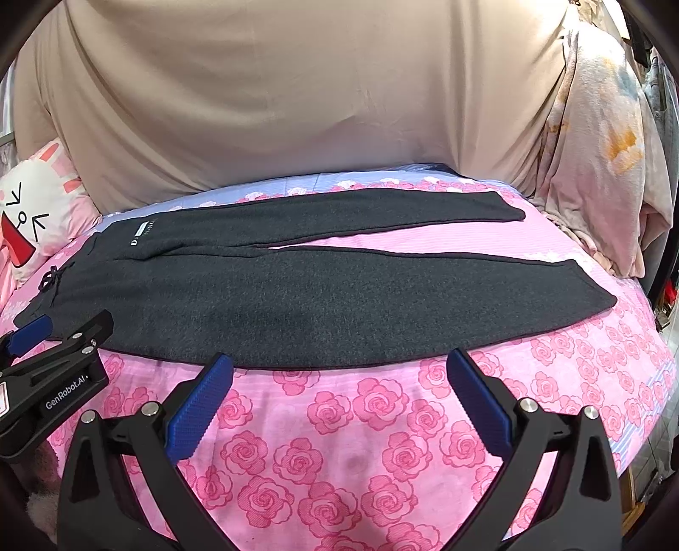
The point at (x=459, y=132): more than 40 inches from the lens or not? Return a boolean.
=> false
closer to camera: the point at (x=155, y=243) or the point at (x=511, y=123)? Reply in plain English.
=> Of the point at (x=511, y=123) and the point at (x=155, y=243), the one nearer the lens is the point at (x=155, y=243).
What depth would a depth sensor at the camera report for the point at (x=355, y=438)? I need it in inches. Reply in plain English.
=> In this image, the depth of the point at (x=355, y=438) is roughly 5.6 inches.
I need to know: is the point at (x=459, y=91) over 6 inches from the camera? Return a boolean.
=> true
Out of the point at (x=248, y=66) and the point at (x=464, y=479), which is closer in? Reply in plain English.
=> Between the point at (x=248, y=66) and the point at (x=464, y=479), the one closer to the camera is the point at (x=464, y=479).
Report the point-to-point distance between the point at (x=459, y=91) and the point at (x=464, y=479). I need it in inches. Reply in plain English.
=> From the point at (x=459, y=91) to the point at (x=464, y=479) it is 24.1 inches.
